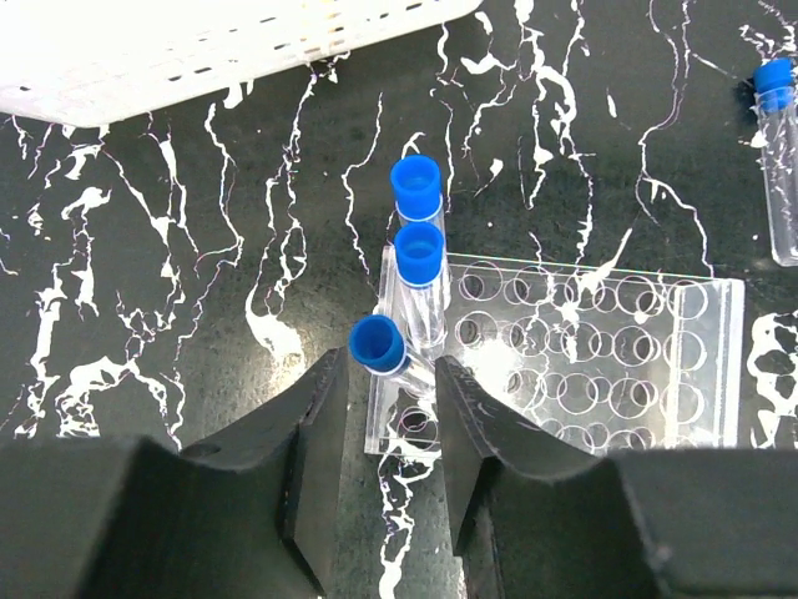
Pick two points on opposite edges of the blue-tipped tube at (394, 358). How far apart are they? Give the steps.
Physical span ≈ 1.2 cm
Opposite edges: (375, 375), (408, 346)
Span in the image = √((408 - 375)² + (375 - 346)²) = 44 px
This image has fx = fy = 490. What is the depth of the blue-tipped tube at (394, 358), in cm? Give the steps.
Distance = focal length × physical span / span in the image = 490 × 1.2 / 44 = 13.4 cm
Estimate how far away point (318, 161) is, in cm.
21.5
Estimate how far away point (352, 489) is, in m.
0.20
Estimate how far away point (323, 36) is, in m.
0.19
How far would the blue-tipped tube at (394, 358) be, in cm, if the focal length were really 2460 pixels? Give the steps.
Distance = focal length × physical span / span in the image = 2460 × 1.2 / 44 = 67.1 cm
